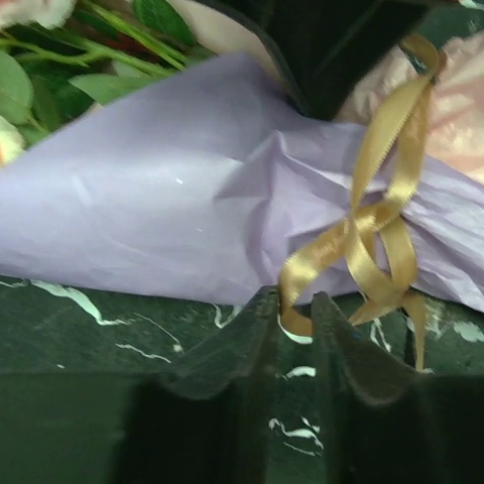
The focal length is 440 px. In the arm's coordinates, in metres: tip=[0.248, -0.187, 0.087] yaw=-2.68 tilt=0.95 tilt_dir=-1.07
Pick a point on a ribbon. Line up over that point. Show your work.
Ribbon: at (380, 216)
Where the gripper would land: (294, 296)
Gap right in the picture ≈ 0.031 m
Gap up in the picture ≈ 0.028 m
Picture right, in the arm's axes = (cos(yaw), sin(yaw)) = (cos(-2.68), sin(-2.68)) = (-0.895, -0.445)
Picture up, in the arm's axes = (-sin(yaw), cos(yaw)) = (0.445, -0.895)
Move = gap right × picture right + gap up × picture up = 0.031 × (-0.895, -0.445) + 0.028 × (0.445, -0.895) = (-0.015, -0.039) m
Goal = tip + move = (0.248, -0.187) + (-0.015, -0.039) = (0.233, -0.226) m
Distance to move = √((-0.015)² + (-0.039)²) = 0.042 m
Already lined up (within 0.02 m)? 0.042 ≥ 0.02, so no
